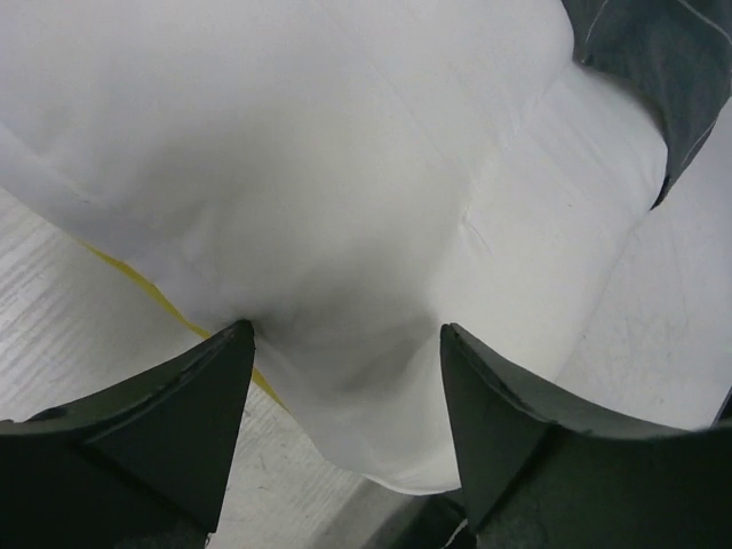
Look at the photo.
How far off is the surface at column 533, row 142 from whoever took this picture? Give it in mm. ~222 mm
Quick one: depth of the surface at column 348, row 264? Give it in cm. ~16.2 cm
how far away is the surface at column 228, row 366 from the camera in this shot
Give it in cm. ~12.0 cm
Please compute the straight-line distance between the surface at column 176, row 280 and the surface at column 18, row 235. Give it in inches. ~2.8 in
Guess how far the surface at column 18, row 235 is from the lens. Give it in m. ~0.165 m
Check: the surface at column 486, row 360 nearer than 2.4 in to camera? no
